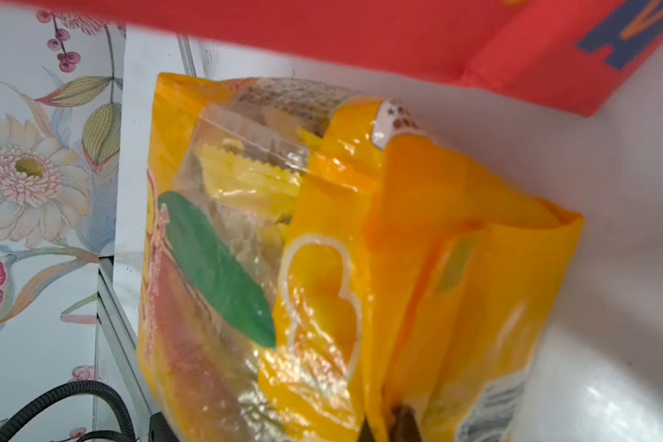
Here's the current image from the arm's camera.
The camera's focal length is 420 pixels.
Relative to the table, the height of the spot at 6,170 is 8 cm.
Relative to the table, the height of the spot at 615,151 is 0 cm.
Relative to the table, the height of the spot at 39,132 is 5 cm.
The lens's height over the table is 12 cm.
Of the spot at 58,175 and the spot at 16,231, the spot at 58,175 is lower.
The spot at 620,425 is 0 cm above the table.
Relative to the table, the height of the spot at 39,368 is 5 cm.
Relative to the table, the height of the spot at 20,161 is 7 cm.
